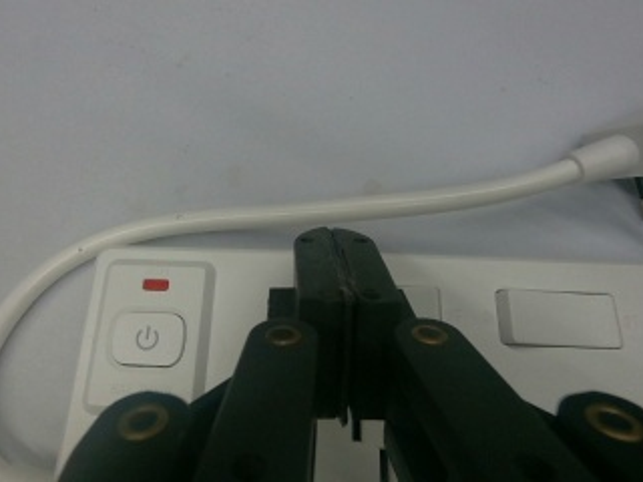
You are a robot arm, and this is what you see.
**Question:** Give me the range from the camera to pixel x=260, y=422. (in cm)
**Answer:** 5.3 centimetres

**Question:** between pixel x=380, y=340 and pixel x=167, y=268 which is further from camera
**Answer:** pixel x=167, y=268

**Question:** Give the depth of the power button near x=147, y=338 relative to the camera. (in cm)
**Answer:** 10.6 centimetres

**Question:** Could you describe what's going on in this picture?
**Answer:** A dark gripper with its fingers together is positioned over a white device that looks like a power strip, with a button and a small red rectangle on its left side. A white cable runs behind the device across a plain pale surface.

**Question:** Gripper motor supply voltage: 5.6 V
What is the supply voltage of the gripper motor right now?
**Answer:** The gripper motor supply voltage is 5.6 V.

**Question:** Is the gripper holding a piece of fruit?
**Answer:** No, there is no fruit in the gripper.

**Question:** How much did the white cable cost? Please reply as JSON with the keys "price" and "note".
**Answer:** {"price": null, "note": "The photo can't show what the cable cost, so I can't tell."}

